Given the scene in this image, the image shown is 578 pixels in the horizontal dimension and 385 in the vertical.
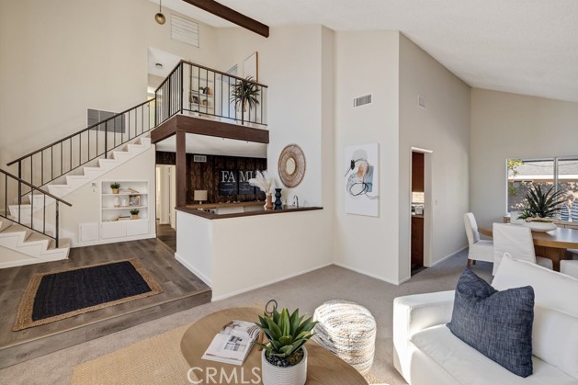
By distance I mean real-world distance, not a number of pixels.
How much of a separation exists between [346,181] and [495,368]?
3258 millimetres

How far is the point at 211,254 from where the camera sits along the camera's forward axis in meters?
3.32

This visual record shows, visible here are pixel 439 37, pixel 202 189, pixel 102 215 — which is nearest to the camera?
pixel 439 37

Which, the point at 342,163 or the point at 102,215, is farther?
the point at 102,215

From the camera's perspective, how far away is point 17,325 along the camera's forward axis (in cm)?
245

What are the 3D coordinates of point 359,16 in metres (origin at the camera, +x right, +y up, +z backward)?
(1.02, 2.52, -3.71)

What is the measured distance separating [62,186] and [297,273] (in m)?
5.15

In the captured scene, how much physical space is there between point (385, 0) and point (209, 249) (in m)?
3.74

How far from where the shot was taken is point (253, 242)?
368 centimetres

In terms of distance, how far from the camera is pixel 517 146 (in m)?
5.50

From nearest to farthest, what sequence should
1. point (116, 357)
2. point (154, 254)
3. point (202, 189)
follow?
point (116, 357) → point (154, 254) → point (202, 189)

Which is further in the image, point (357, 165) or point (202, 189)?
point (202, 189)

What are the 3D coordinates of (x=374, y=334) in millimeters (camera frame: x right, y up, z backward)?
(624, -1031, -1871)

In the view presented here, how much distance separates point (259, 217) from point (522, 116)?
5950mm

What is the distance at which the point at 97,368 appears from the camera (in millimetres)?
2002

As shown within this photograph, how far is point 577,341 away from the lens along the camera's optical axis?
1344 millimetres

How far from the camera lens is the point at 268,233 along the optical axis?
3852 mm

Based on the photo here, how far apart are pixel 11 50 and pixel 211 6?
4.53 meters

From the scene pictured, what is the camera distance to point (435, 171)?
4.71 meters

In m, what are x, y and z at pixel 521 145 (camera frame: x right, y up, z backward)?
(4.95, 0.99, -5.45)

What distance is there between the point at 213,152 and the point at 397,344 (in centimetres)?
626

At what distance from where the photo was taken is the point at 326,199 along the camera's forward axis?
4593 millimetres
